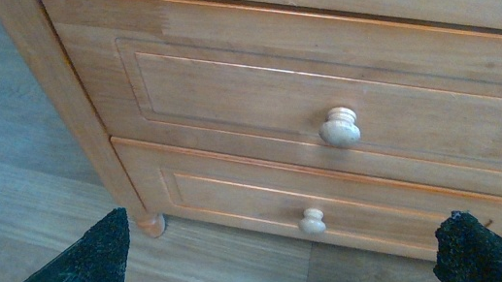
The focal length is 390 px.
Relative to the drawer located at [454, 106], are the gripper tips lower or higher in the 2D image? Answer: In the 2D image, the gripper tips appear lower than the drawer located at [454, 106].
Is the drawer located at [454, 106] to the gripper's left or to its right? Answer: Right.
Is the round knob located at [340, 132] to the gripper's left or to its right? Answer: Right.
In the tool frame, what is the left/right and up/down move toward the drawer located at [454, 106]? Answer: To line the gripper up with the drawer located at [454, 106] in its own frame, it should move 0.114 m to the right and 0.029 m down.
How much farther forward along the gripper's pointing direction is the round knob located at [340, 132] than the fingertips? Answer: Still 0.129 m.
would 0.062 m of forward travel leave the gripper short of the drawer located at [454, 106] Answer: yes
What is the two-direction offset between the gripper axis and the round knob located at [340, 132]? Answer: Move 0.048 m to the right and 0.046 m down.
